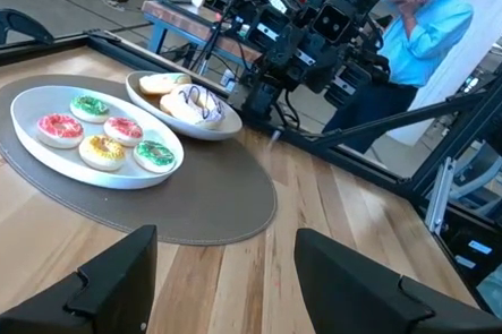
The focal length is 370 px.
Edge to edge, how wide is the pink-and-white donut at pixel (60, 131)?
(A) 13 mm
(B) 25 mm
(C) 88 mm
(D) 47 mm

D

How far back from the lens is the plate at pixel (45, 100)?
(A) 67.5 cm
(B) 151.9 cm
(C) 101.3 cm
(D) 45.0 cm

D

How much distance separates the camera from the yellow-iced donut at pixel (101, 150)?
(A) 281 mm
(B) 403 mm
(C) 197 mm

B

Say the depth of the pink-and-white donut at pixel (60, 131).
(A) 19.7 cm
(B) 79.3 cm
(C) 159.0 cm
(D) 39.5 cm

D

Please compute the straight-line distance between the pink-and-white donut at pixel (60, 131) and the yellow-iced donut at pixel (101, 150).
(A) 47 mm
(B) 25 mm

A

